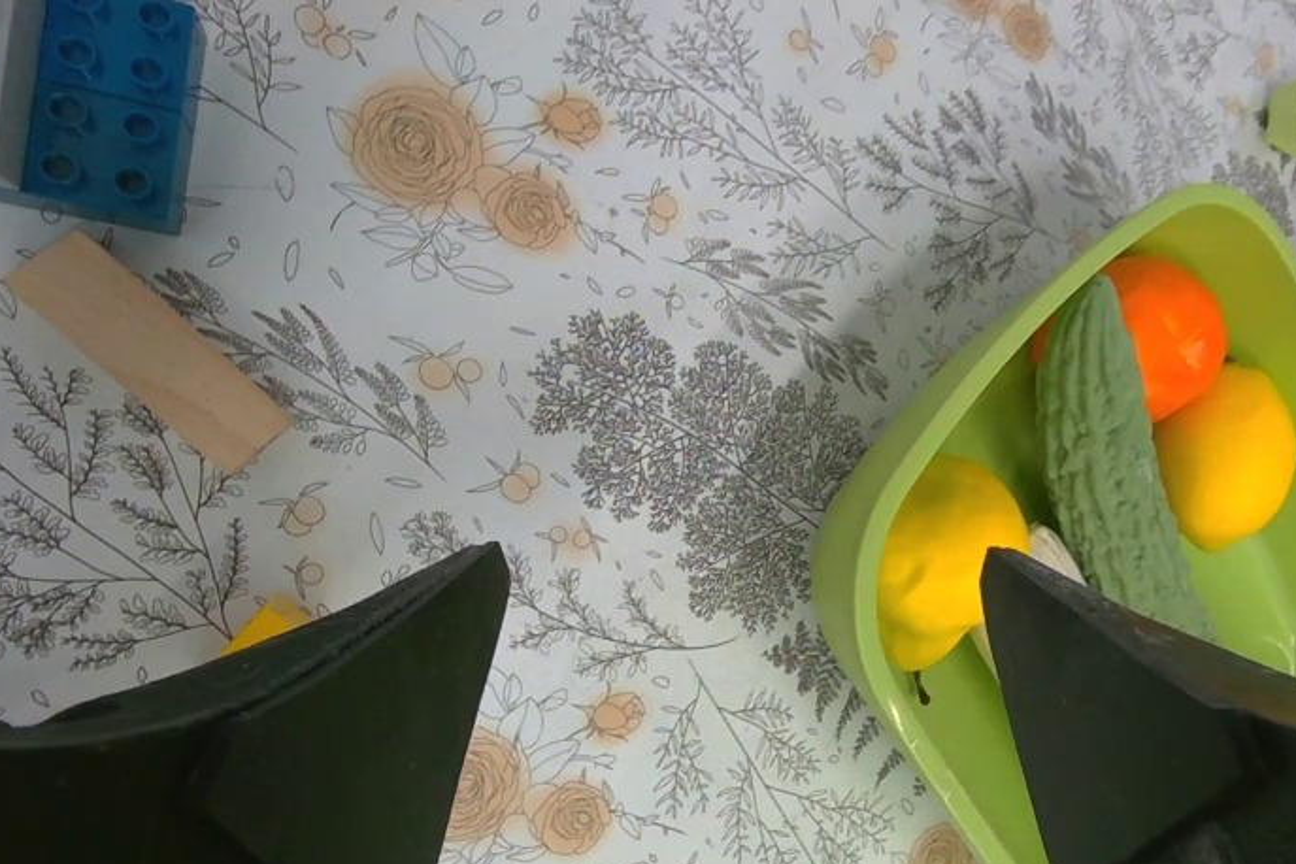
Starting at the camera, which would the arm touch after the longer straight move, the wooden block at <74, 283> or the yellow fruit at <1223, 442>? The yellow fruit
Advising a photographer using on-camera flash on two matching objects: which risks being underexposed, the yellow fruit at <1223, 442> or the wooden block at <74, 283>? The yellow fruit
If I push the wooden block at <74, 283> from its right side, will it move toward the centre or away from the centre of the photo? Away from the centre
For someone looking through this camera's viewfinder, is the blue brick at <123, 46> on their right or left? Left
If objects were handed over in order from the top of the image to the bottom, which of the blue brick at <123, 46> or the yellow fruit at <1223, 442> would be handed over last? The yellow fruit
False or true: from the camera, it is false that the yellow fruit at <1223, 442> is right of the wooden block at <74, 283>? False
